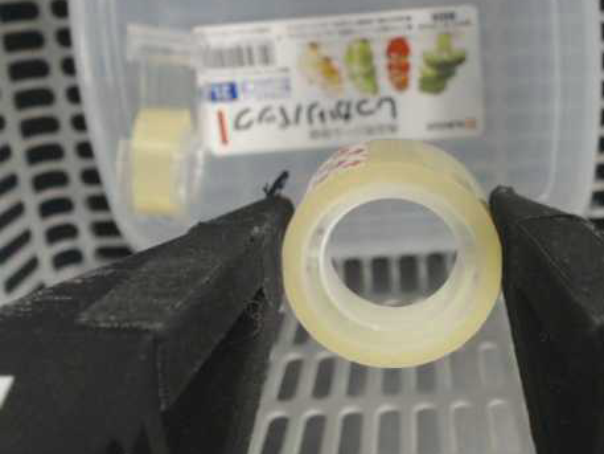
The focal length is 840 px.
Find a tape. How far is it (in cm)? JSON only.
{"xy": [163, 129], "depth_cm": 32.1}
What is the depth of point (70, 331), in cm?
10.0
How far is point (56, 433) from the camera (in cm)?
9.1
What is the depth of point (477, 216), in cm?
15.0
